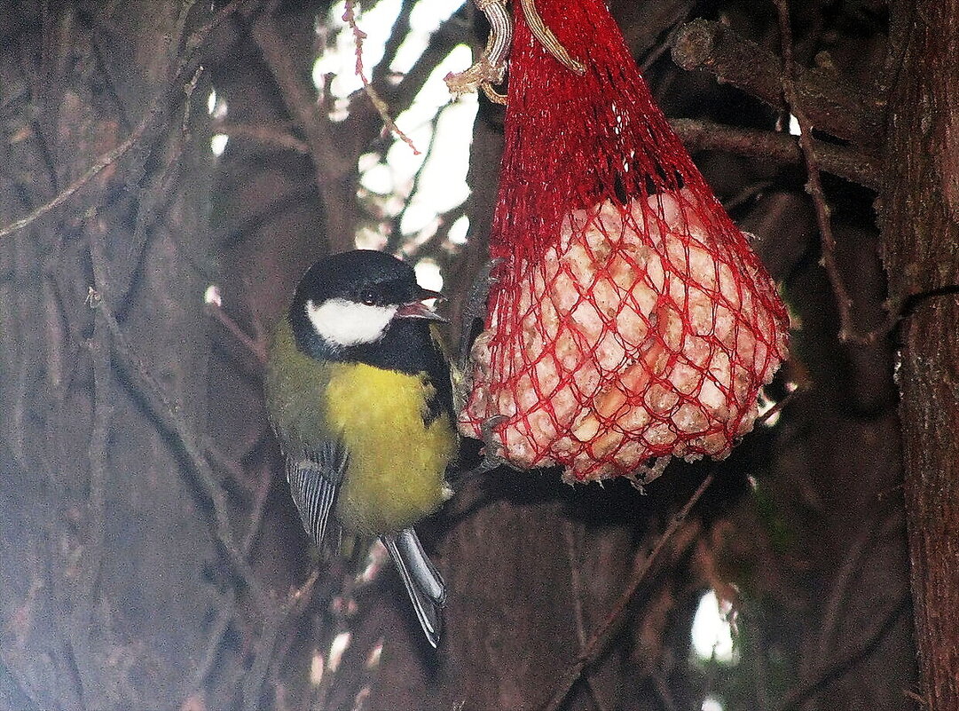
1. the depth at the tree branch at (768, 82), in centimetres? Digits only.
48.4
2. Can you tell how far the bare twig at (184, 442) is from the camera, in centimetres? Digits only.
46.8
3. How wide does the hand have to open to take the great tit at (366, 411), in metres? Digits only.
0.063
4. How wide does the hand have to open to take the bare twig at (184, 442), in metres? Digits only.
0.005
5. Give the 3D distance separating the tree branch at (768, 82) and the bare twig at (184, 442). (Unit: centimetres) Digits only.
22.4
